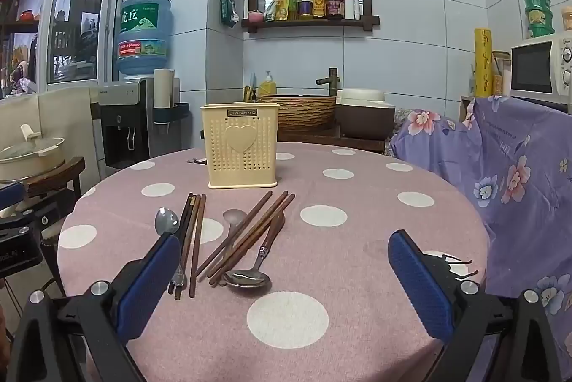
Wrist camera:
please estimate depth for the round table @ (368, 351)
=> 6.1 in from the camera.
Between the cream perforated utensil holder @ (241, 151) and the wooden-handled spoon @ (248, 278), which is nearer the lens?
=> The wooden-handled spoon is the nearer one.
